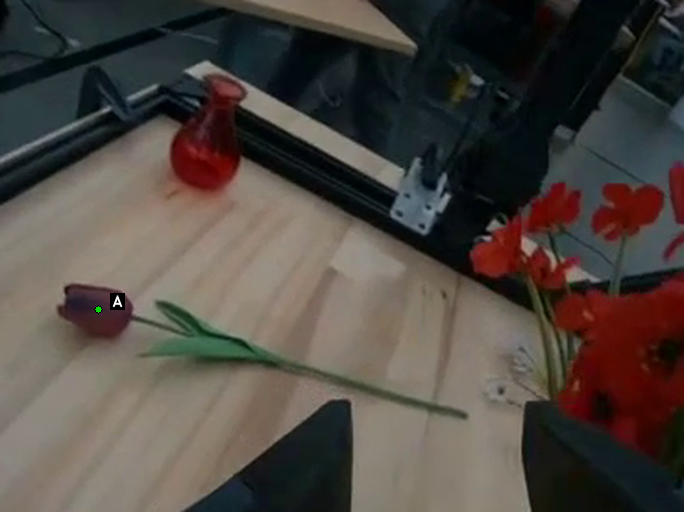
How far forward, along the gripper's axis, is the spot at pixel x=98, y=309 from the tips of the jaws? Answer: Approx. 30.0 centimeters.
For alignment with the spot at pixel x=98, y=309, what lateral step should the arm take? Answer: 21.7 centimeters left, roughly.
